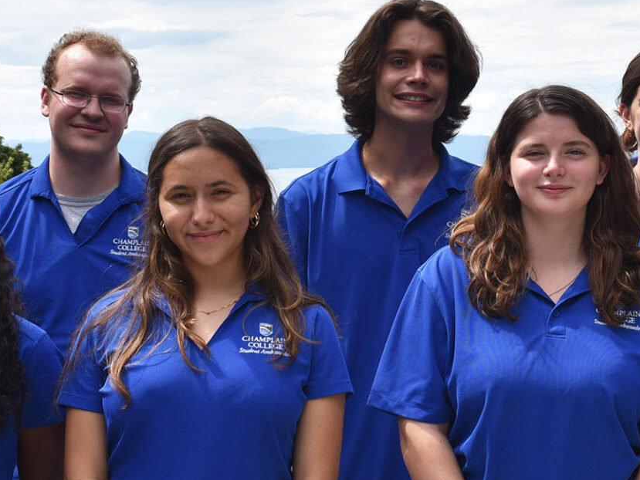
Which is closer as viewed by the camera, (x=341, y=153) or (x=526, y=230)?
(x=526, y=230)

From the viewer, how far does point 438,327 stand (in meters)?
2.54

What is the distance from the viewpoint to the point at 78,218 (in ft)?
10.8

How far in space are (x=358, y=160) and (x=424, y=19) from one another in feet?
1.36

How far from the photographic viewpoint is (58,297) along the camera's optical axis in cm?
318

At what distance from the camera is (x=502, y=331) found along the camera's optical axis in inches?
96.6

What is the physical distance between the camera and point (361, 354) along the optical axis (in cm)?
305

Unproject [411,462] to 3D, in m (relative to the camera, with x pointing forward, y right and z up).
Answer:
(2.50, 0.19, -0.47)

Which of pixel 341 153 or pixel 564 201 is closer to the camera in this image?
pixel 564 201

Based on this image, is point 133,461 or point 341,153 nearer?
point 133,461

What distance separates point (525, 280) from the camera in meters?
2.50

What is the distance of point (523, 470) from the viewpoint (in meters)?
2.38

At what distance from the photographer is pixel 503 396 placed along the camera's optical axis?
2.38 meters

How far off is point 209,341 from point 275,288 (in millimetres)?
187

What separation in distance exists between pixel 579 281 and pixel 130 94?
4.97ft

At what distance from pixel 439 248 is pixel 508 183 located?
0.38 m

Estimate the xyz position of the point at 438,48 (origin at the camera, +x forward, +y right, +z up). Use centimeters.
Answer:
(321, 32, 51)

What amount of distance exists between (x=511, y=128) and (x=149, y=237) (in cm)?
82

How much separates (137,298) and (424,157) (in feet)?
3.26

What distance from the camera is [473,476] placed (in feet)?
8.08

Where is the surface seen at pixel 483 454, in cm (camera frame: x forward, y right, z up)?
(242, 34, -44)
